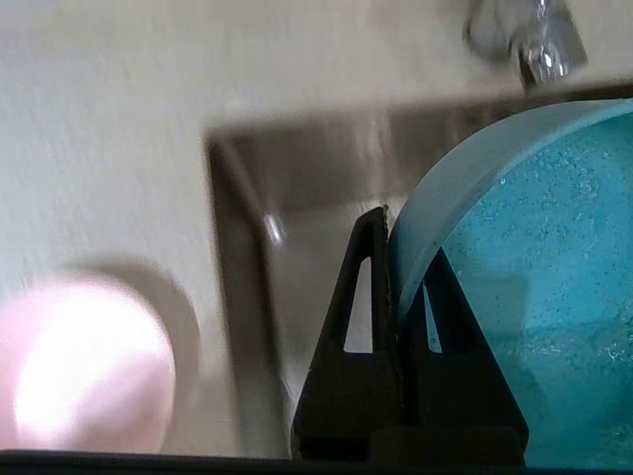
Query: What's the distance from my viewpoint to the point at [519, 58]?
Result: 13.6 inches, roughly.
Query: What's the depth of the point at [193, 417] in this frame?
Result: About 10.7 inches.
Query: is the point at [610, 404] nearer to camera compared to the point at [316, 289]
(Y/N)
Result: Y
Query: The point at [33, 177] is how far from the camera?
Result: Roughly 12.2 inches from the viewpoint.
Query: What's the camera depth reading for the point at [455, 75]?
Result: The point at [455, 75] sits about 13.7 inches away.
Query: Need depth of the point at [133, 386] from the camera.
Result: The depth is 11.0 inches.
